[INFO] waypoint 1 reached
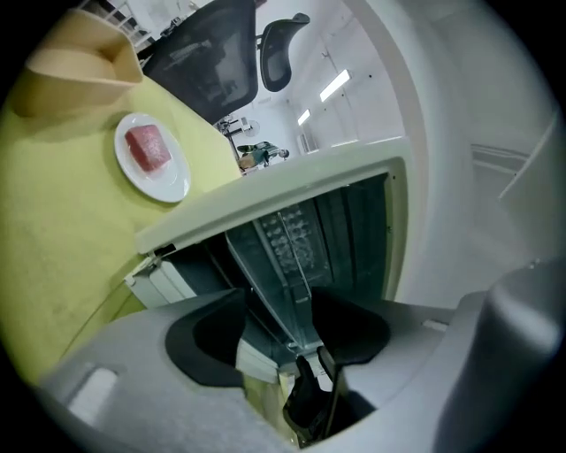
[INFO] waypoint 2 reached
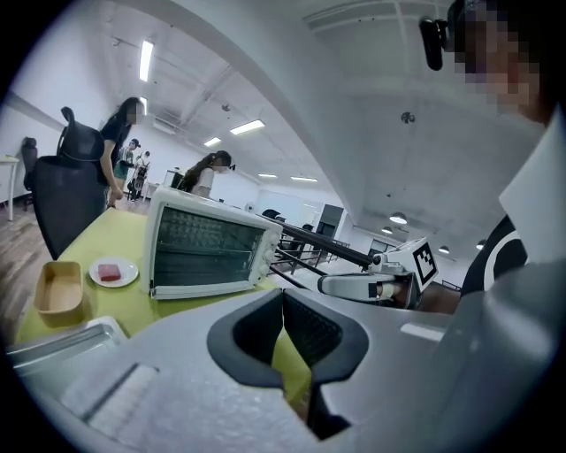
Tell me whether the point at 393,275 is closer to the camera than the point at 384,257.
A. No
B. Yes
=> B. Yes
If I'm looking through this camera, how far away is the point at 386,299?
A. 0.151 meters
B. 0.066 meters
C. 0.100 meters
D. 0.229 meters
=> A. 0.151 meters
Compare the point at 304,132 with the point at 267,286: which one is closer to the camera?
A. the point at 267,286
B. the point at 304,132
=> A. the point at 267,286
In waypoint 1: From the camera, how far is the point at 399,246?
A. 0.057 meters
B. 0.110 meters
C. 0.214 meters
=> B. 0.110 meters
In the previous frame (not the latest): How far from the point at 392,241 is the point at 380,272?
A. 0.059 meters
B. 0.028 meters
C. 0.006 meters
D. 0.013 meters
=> A. 0.059 meters
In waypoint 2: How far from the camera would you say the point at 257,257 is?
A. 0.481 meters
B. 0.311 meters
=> A. 0.481 meters
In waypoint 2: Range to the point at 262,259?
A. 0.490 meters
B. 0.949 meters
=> A. 0.490 meters
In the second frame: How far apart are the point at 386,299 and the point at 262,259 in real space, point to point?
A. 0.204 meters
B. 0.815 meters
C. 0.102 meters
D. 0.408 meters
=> D. 0.408 meters
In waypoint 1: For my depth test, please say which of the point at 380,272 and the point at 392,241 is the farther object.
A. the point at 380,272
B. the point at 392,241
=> A. the point at 380,272
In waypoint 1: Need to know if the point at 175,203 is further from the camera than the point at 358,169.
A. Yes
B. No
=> A. Yes
